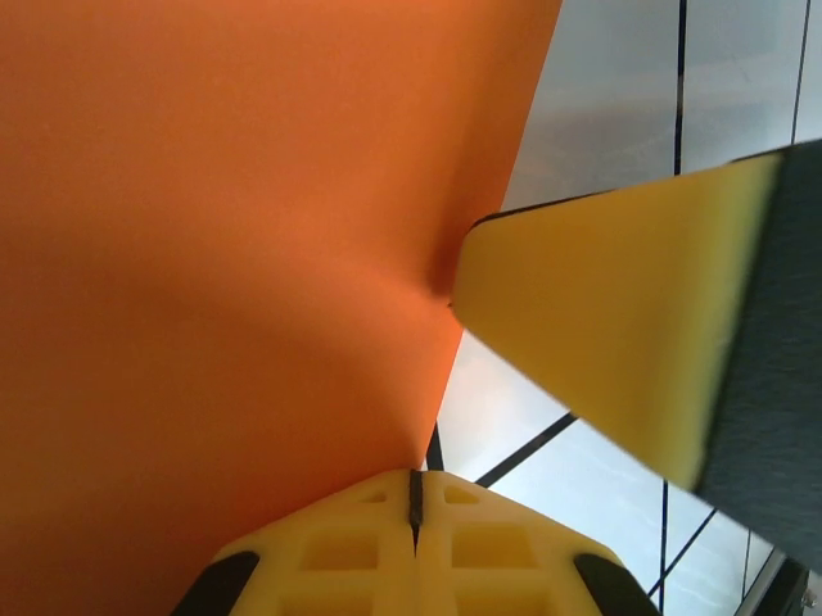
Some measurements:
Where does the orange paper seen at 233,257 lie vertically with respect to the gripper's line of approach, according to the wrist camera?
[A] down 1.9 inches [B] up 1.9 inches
[B] up 1.9 inches
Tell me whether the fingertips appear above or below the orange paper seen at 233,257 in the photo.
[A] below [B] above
[A] below
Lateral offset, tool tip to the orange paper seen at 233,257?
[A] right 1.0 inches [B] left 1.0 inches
[B] left 1.0 inches
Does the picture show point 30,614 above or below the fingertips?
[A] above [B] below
[B] below
